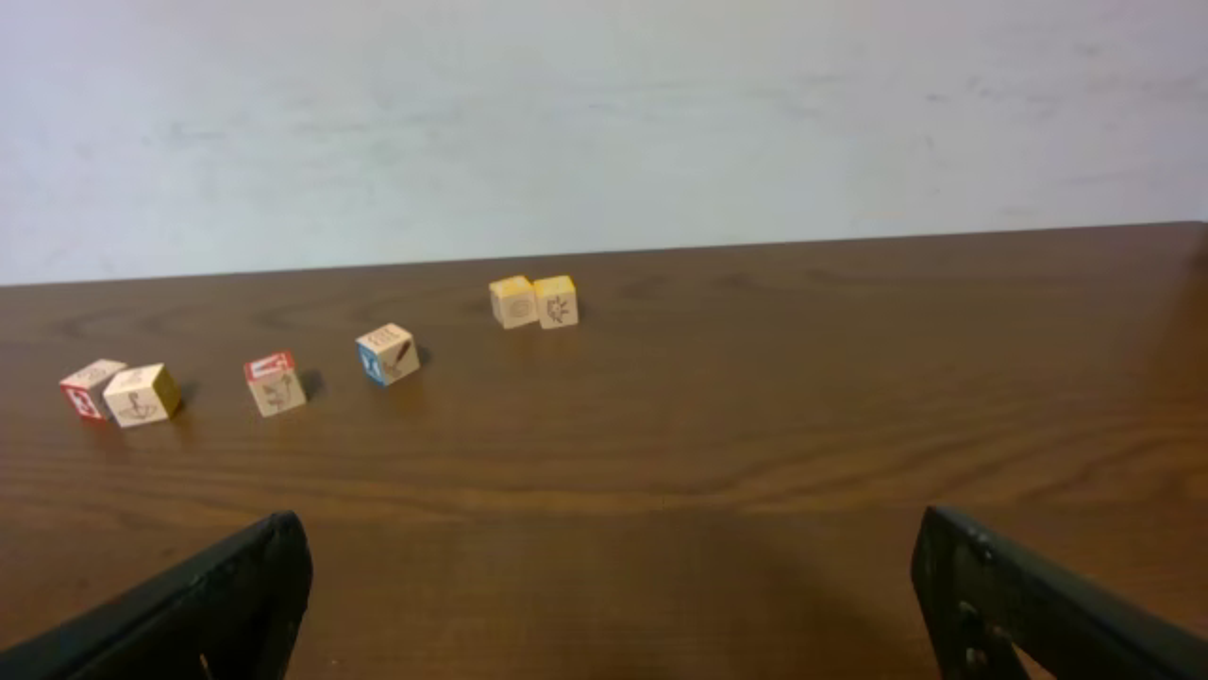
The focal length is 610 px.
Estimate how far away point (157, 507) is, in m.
0.35
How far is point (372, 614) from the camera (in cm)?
27.8
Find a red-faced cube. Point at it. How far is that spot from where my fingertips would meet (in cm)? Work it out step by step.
Where the fingertips would meet: at (597, 562), depth ~ 9.5 cm
Red-faced cube: at (82, 386), depth ~ 41.0 cm
Forward = object depth - fingertip depth = 41.0 - 9.5 = 31.5 cm
Right of the fingertips ~ -34.9 cm
Down from the fingertips ~ -0.2 cm
Total distance = sqrt(forward**2 + right**2 + down**2) = sqrt(31.5**2 + (-34.9)**2 + (-0.2)**2) = 47.0 cm
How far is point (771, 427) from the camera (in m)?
0.37
